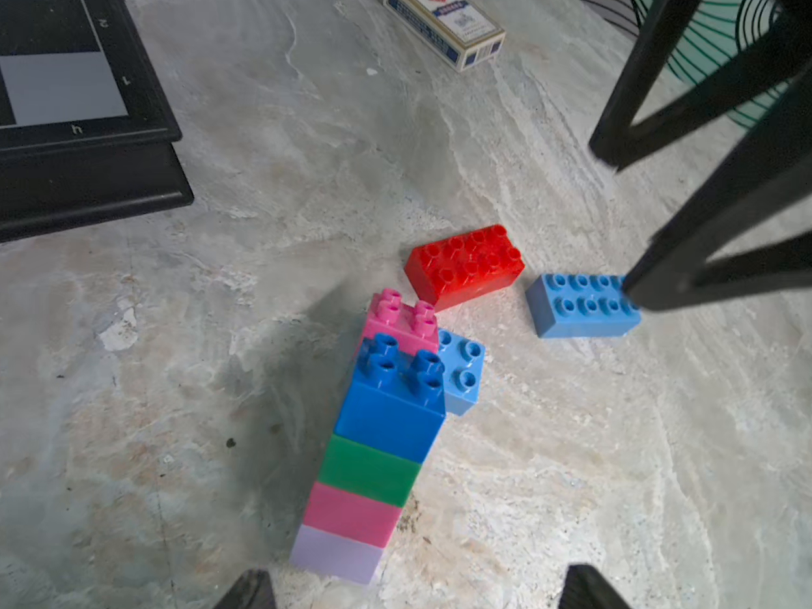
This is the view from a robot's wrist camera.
Operator: Quick check: width of the lego column?
[A] 3.1cm
[B] 1.7cm
[C] 10.8cm
[D] 5.8cm
Robot: [A]
Operator: Compute the depth of the lego column in camera coordinates.
[A] 3.2cm
[B] 6.8cm
[C] 14.5cm
[D] 1.5cm
Robot: [C]
